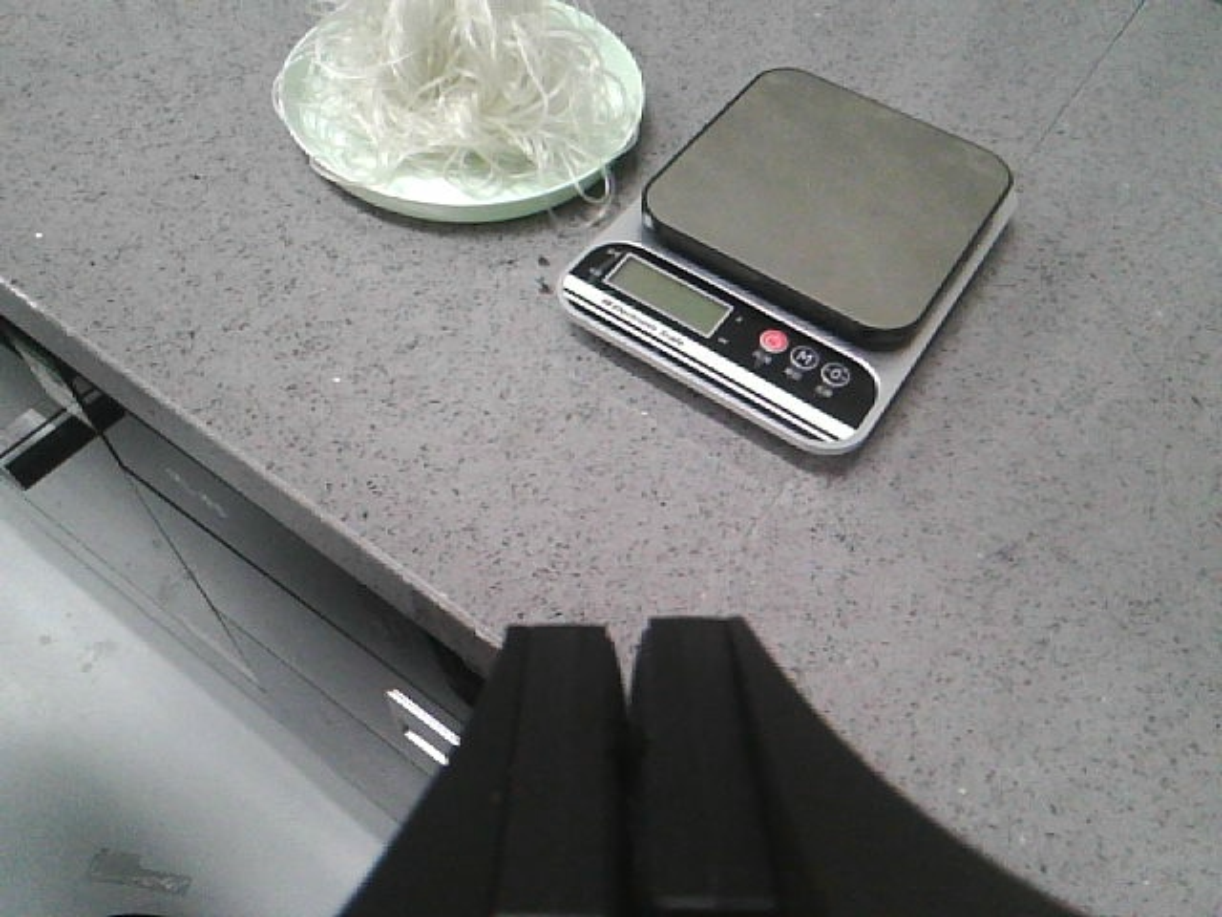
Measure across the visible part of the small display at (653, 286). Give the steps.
True span ≈ 5.4 cm
Opposite edges: (616, 266), (721, 323)
Span in pixels = √((721 - 616)² + (323 - 266)²) = 119 px
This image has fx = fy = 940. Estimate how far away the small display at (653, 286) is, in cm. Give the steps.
Depth = focal length × true span / span in pixels = 940 × 5.4 / 119 = 42.7 cm
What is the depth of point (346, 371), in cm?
39.6
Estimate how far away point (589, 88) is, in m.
0.456
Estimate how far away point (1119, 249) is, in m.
0.476
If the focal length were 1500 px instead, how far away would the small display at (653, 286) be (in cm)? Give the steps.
Depth = focal length × true span / span in pixels = 1500 × 5.4 / 119 = 68.1 cm
